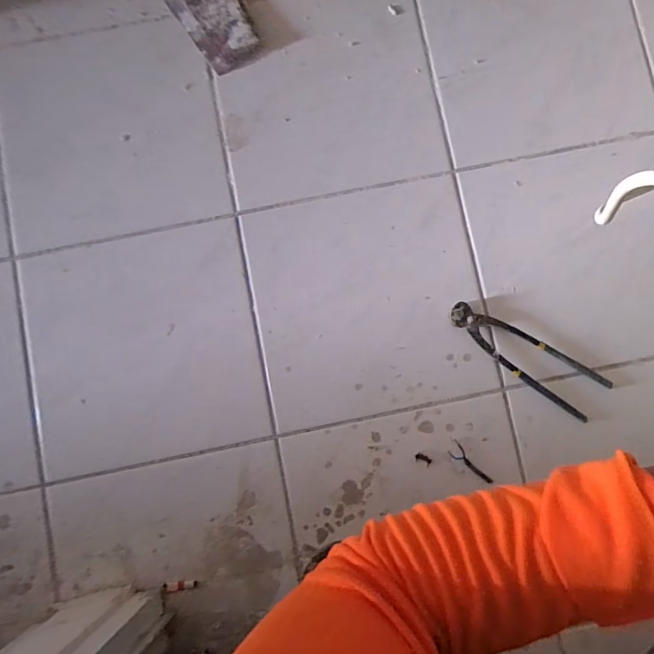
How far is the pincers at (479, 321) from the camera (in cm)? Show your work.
Endpoints: (451, 309), (612, 387)
Actual size ≈ 23.3 cm
Size in pixels = √((612 − 451)² + (387 − 309)²) = 179 px
Focal length ≈ 460 px
Depth = focal length × actual size / size in pixels = 460 × 23.3 / 179 = 59.9 cm
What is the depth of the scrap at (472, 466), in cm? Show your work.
Endpoints: (453, 440), (492, 483)
Actual size ≈ 7.3 cm
Size in pixels = √((492 − 453)² + (483 − 440)²) = 58 px
Depth = focal length × actual size / size in pixels = 460 × 7.3 / 58 = 57.9 cm
